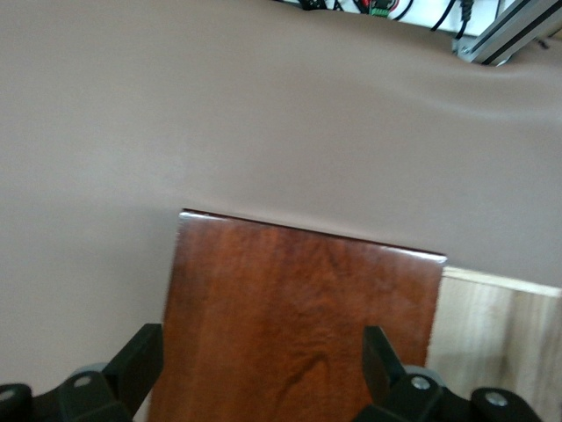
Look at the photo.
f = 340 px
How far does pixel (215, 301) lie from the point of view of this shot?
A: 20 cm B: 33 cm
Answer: B
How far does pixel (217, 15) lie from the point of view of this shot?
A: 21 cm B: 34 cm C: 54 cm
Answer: C
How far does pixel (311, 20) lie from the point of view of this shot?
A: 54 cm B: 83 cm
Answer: A
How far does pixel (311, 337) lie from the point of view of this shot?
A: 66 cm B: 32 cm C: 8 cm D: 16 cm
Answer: B
